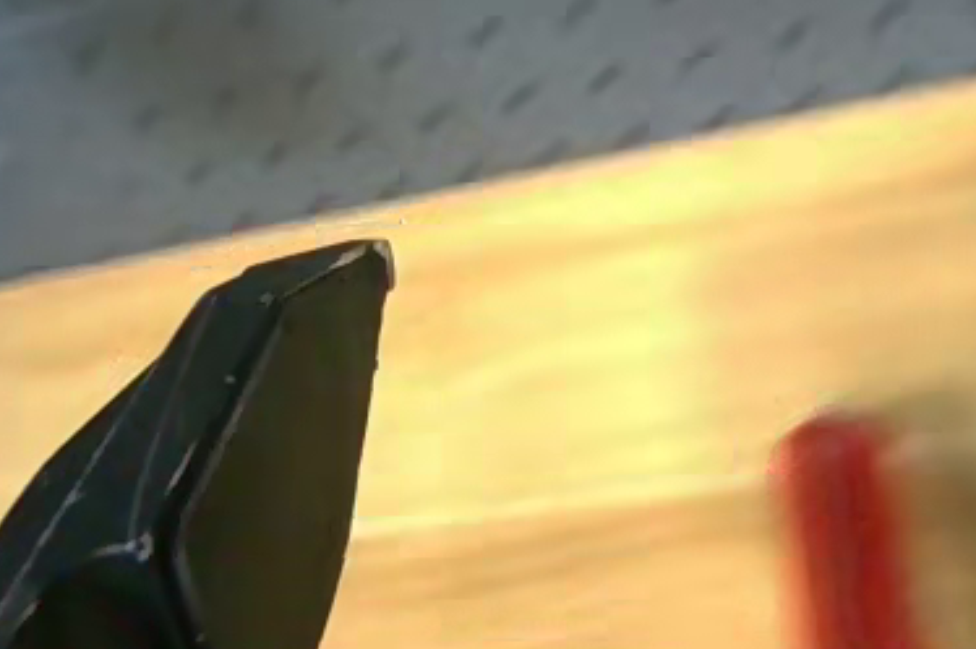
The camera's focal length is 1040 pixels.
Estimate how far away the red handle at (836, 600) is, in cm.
20.8
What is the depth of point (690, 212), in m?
0.282
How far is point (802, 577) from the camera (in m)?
0.206
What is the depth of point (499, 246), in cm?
29.6
